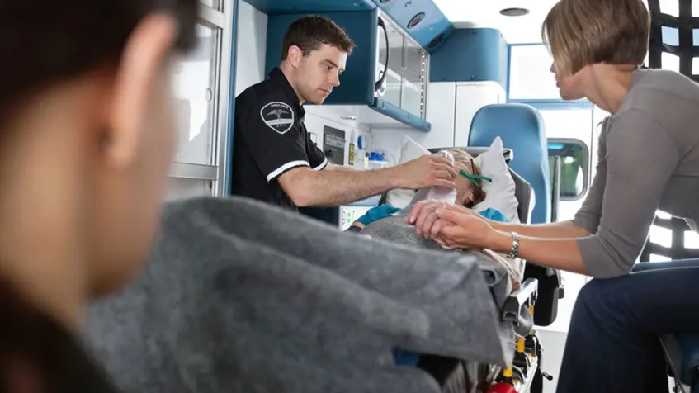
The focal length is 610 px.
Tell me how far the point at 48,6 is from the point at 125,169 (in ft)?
0.28

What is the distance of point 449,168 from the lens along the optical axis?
2267mm

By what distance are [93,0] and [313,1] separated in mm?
3276

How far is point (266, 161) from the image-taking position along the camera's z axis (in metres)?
2.15

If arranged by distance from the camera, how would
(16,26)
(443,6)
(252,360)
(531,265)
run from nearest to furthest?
1. (16,26)
2. (252,360)
3. (531,265)
4. (443,6)

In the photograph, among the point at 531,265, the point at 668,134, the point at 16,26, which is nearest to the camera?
the point at 16,26

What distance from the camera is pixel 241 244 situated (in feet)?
1.73

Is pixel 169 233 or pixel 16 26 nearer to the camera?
pixel 16 26

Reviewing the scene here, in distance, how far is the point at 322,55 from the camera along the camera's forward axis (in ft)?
8.01

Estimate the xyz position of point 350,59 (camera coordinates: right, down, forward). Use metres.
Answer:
(0.01, -0.81, 3.60)

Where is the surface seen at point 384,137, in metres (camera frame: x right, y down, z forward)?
(0.31, -0.51, 5.26)

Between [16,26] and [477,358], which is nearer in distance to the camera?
[16,26]

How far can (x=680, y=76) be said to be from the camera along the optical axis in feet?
4.50

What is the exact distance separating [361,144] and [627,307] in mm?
3679

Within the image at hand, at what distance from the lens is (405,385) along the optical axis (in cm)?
54

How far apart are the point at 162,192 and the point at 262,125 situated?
185 cm

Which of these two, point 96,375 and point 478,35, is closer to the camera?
point 96,375

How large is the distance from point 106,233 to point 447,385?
464 millimetres

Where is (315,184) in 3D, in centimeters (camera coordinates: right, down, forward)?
(-12, -4, 216)

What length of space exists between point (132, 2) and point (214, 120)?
1867mm

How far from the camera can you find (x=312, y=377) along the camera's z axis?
54cm

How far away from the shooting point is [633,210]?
50.1 inches

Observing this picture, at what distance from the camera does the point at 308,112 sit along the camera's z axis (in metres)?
3.74
